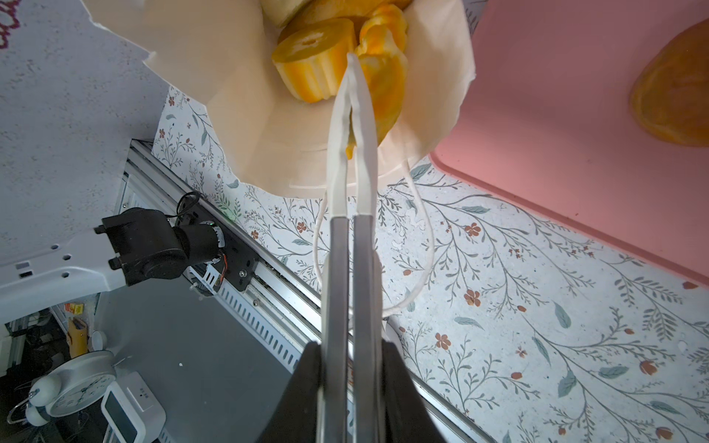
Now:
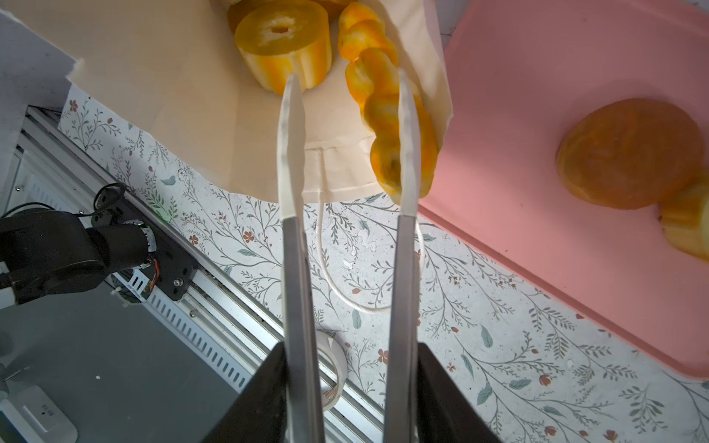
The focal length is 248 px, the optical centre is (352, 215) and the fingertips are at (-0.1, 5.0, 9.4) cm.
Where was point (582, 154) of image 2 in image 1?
[663, 86]
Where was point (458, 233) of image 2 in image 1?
[516, 200]
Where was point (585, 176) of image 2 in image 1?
[669, 112]
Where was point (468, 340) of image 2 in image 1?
[539, 320]
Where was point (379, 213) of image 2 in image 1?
[426, 190]
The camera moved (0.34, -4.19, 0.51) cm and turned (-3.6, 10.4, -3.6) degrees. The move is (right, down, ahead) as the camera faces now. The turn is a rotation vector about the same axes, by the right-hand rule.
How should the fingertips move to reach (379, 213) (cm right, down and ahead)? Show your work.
Match in image 1: (426, 190)
Lens distortion: small
With the camera's turn undone = (426, 190) rotated by (3.6, -10.4, 3.6) degrees = (381, 179)
Parallax in y = 179 - 213 = -34 px
Pixels from centre = 179 - 215 = -36 px
Depth = (focal length * move down - pixels from centre * move ahead) / parallax = (248 * (-4.19) - (-36) * 0.51) / (-34) = (-1039.12 - (-18.36)) / (-34) = -1020.76 / (-34) = 30.0 cm
Right of the camera = (x - centre x) * depth / focal length = (379 - 352) * 30.0 / 248 = 3.3 cm
Down from the camera = (y - centre y) * depth / focal length = (213 - 215) * 30.0 / 248 = -0.2 cm
Offset = (right, down, depth) - fingertips = (3.3, -0.2, 30.0) - (-0.1, 5.0, 9.4) = (3.4, -5.2, 20.6) cm
Between the fingers? no
